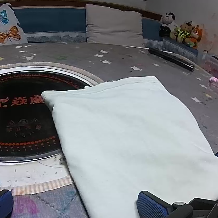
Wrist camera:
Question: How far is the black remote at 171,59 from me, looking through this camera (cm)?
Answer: About 60.3 centimetres from the camera.

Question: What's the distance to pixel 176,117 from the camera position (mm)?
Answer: Its depth is about 238 millimetres.

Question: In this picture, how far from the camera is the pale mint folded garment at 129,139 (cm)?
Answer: Approximately 20.4 centimetres.

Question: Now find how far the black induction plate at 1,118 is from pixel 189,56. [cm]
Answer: approx 187.8 centimetres

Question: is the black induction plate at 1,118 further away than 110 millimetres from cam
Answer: Yes.

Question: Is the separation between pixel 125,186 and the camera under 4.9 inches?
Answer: No.

